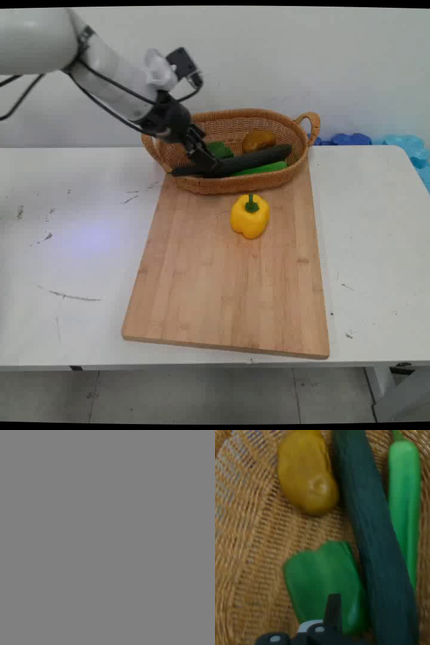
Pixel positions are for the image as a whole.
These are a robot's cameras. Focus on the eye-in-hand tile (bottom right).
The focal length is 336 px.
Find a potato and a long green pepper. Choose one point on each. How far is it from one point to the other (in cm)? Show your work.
Potato: pixel (306, 472), depth ≈ 32.9 cm
Long green pepper: pixel (405, 503), depth ≈ 31.6 cm
Difference in the image plane ≈ 10.0 cm
Depth difference = 32.9 - 31.6 = 1.3 cm
Distance = √(difference in the image plane² + depth difference²) = √(10.0² + 1.3²) = 10.1 cm
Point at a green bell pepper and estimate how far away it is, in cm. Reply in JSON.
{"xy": [324, 583], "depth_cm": 28.0}
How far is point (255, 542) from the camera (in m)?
0.354
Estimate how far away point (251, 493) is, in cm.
36.3
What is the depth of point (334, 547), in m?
0.295
